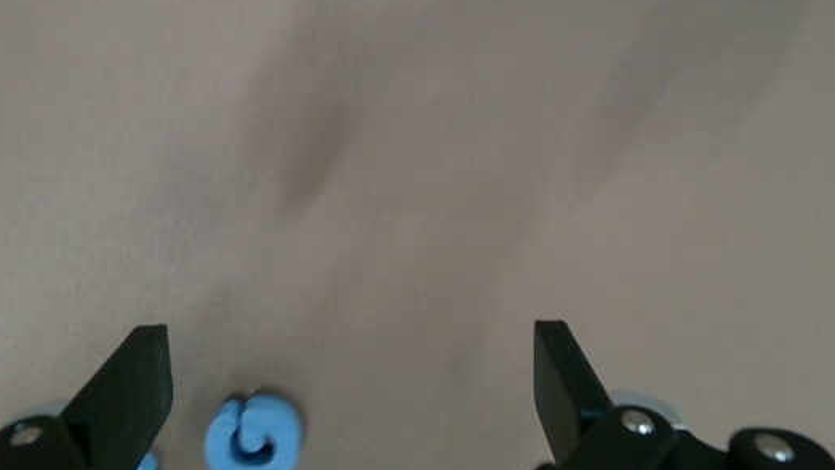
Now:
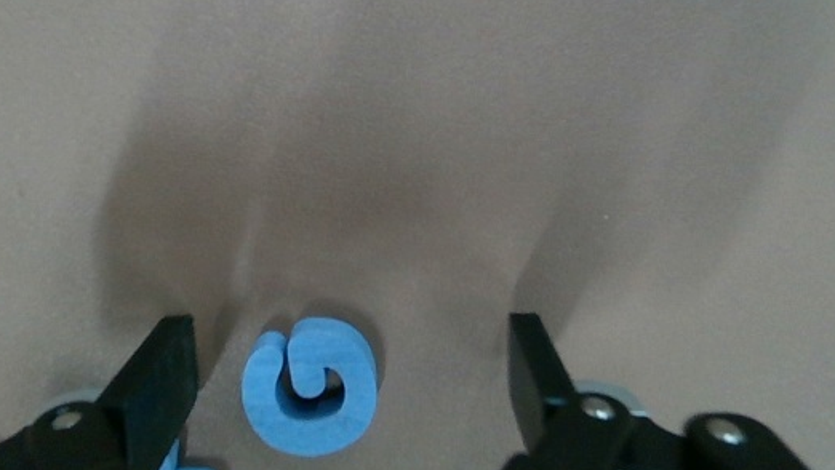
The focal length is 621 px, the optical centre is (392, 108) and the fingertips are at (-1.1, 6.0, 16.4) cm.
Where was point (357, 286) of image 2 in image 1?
[297, 379]
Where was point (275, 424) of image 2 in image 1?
[224, 466]
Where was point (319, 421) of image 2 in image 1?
[255, 468]
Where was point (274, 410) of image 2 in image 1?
[225, 456]
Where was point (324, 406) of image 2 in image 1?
[260, 459]
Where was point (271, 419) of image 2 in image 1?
[222, 462]
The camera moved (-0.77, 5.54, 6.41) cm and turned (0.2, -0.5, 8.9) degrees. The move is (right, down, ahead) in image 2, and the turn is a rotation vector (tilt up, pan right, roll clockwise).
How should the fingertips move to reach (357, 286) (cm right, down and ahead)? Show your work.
In image 1: (297, 379)
Lens distortion: small
Without the rotation = (297, 379) rotated by (-0.2, 0.5, -8.9) degrees = (346, 392)
Shift in y = 392 − 286 = 106 px
Pixels from centre = 392 − 108 = 284 px
Depth = (focal length × move down − pixels from centre × move ahead) / shift = (621 × 5.54 − 284 × 6.41) / 106 = (3440.34 − 1820.44) / 106 = 1619.9 / 106 = 15.3 cm
Right of the camera = (x − centre x) × depth / focal length = (357 − 392) × 15.3 / 621 = -0.9 cm
Down from the camera = (y − centre y) × depth / focal length = (286 − 108) × 15.3 / 621 = 4.4 cm
From the fingertips = (right, down, depth) − fingertips = (-0.9, 4.4, 15.3) − (-1.1, 6.0, 16.4) = (0.2, -1.6, -1.1) cm
Between the fingers? maybe
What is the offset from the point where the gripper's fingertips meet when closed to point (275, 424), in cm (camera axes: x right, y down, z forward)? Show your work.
In image 1: (224, 466)
Lens distortion: small
Without the rotation = (224, 466) rotated by (-0.2, 0.5, -8.9) degrees = (287, 489)
Shift in y = 489 − 424 = 65 px
Pixels from centre = 489 − 108 = 381 px
Depth = (focal length × move down − pixels from centre × move ahead) / shift = (621 × 5.54 − 381 × 6.41) / 65 = (3440.34 − 2442.21) / 65 = 998.13 / 65 = 15.4 cm
Right of the camera = (x − centre x) × depth / focal length = (275 − 392) × 15.4 / 621 = -2.9 cm
Down from the camera = (y − centre y) × depth / focal length = (424 − 108) × 15.4 / 621 = 7.8 cm
From the fingertips = (right, down, depth) − fingertips = (-2.9, 7.8, 15.4) − (-1.1, 6.0, 16.4) = (-1.8, 1.8, -1.0) cm
Between the fingers? no
